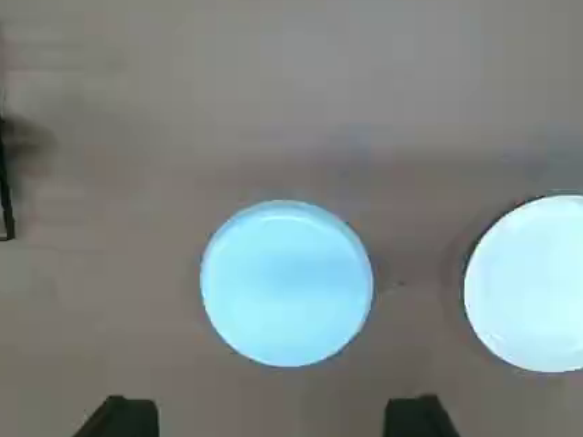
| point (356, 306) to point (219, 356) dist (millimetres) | 167 |
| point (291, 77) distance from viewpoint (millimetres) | 522 |
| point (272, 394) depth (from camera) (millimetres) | 594 |
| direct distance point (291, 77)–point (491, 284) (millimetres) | 288 |
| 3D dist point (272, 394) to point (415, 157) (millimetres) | 304 |
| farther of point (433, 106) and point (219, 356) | point (219, 356) |
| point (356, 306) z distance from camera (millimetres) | 541 |
